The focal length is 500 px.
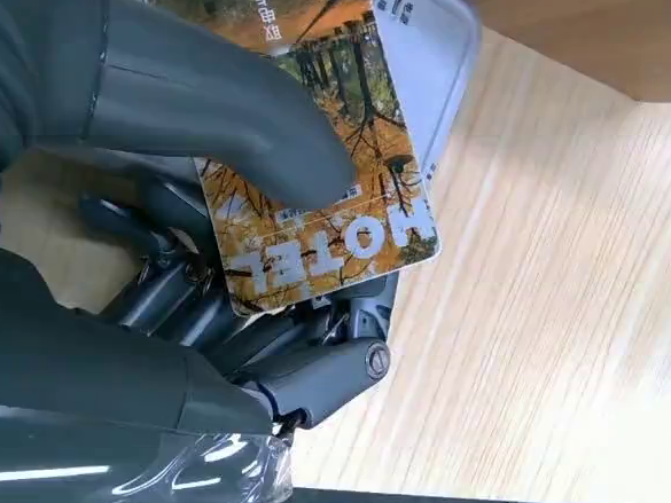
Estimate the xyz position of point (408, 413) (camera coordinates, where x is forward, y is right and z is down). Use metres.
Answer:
(0.203, 0.030, 0.066)

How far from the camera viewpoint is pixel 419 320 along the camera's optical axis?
19.3 centimetres

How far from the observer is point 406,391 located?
20.0 centimetres

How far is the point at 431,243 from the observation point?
4.61 inches

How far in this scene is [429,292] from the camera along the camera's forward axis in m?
0.192

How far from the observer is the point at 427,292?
0.192m

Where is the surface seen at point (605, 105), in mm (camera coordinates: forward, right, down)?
(203, 112, -61)

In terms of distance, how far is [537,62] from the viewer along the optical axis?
185mm

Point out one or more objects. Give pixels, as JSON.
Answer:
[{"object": "light wooden table", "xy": [590, 315]}, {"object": "orange autumn-leaf hotel key card", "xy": [383, 167]}, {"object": "flat pale-grey card reader sensor", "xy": [435, 39]}]

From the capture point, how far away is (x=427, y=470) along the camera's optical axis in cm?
21.4

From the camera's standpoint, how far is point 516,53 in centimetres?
18.1
